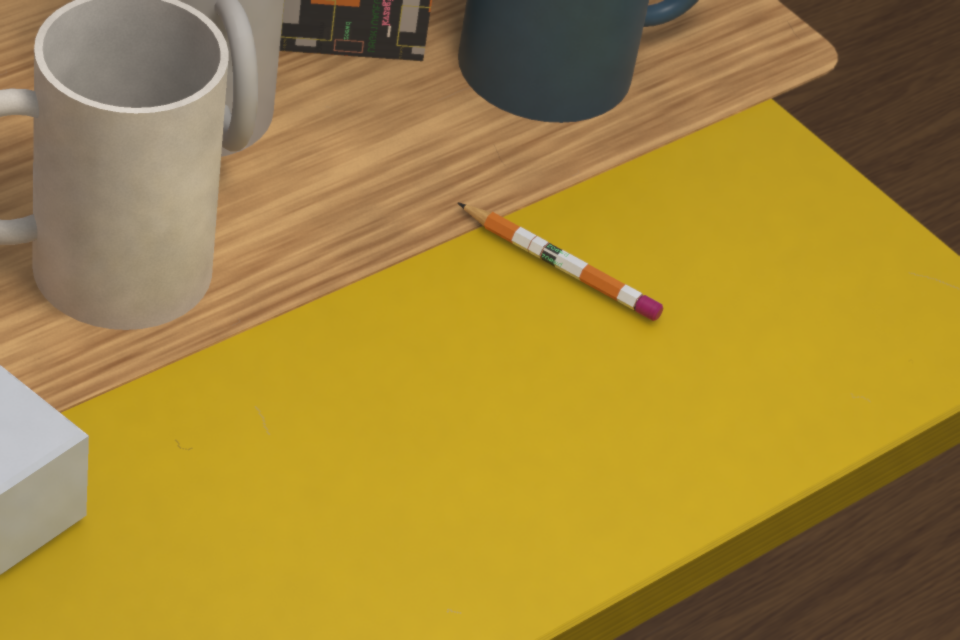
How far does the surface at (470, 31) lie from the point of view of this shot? 114 centimeters
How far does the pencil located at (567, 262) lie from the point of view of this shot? 107 centimeters
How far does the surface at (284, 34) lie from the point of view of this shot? 115 centimeters
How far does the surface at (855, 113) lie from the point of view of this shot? 237 centimeters
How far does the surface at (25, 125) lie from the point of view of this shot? 110 centimeters
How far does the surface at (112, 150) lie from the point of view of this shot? 95 centimeters
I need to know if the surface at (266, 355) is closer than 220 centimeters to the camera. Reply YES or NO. YES
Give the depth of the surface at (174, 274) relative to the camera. 101 centimeters
